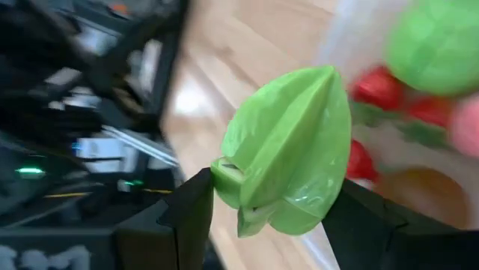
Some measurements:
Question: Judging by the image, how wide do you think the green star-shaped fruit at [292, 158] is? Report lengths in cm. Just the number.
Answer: 4.4

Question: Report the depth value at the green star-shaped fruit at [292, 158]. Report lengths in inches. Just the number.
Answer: 3.1

